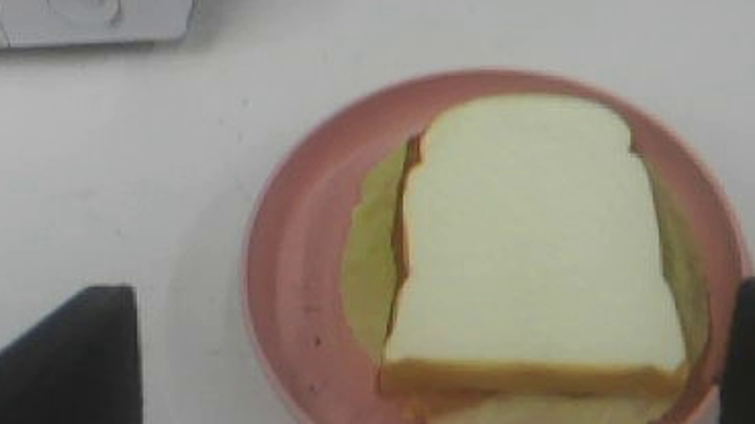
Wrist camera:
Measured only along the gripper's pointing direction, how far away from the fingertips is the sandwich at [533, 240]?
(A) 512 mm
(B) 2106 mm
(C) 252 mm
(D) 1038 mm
C
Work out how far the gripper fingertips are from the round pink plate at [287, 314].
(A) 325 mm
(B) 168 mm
A
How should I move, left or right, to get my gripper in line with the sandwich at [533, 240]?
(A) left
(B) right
B
